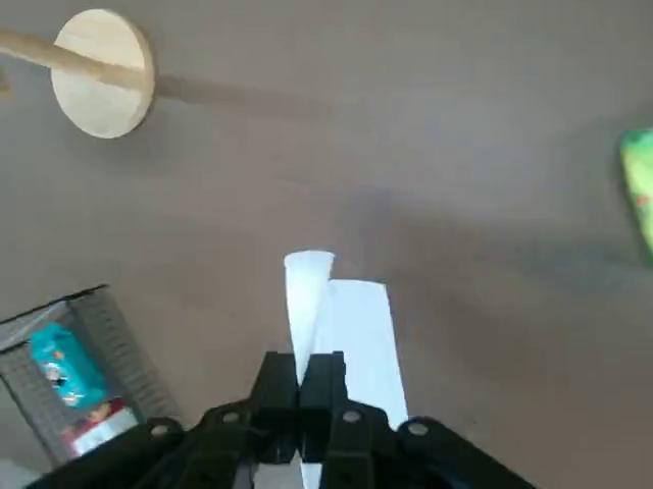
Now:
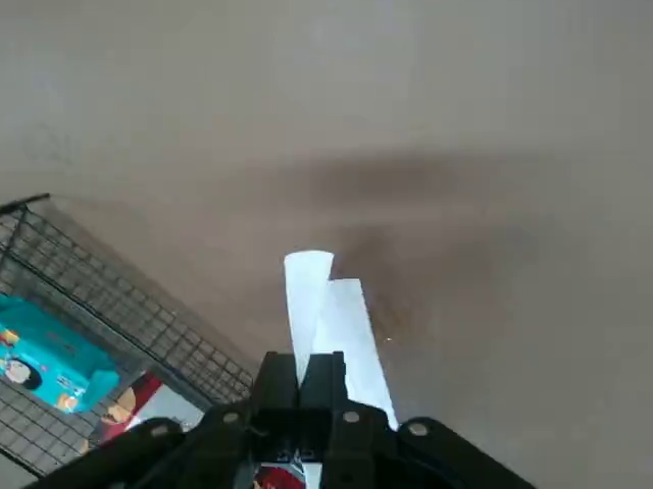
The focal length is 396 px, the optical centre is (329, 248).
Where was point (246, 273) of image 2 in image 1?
[191, 362]
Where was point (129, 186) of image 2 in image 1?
[147, 297]
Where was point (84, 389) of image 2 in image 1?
[83, 395]
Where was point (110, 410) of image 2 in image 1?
[92, 412]
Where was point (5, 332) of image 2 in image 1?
[56, 351]
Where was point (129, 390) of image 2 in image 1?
[105, 404]
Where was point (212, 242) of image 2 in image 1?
[179, 340]
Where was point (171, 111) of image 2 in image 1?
[180, 273]
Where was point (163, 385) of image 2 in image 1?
[124, 406]
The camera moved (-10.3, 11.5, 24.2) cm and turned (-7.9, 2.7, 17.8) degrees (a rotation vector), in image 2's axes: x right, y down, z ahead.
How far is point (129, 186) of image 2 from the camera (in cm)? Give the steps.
Same point in image 1: (147, 297)
Lens distortion: small
With the camera's turn undone = (147, 297) rotated by (7.9, -2.7, -17.8) degrees = (143, 300)
Disparity in y = 300 - 186 = 114 px
Pixels from centre = 300 - 248 = 52 px
Depth = (focal length · move down - pixels from centre · move ahead) / disparity = (396 · 11.5 - 52 · 24.2) / 114 = (4554 - 1258.4) / 114 = 3295.6 / 114 = 28.9 cm
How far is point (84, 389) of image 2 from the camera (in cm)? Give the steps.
Same point in image 1: (83, 395)
Lens distortion: small
With the camera's turn undone = (83, 395) rotated by (7.9, -2.7, -17.8) degrees = (118, 407)
Disparity in x = 118 - 84 = 34 px
Pixels from centre = 118 - 329 = -211 px
Depth = (focal length · move right - pixels from centre · move ahead) / disparity = (396 · (-10.3) - (-211) · 24.2) / 34 = (-4078.8 - (-5106.2)) / 34 = 1027.4 / 34 = 30.2 cm
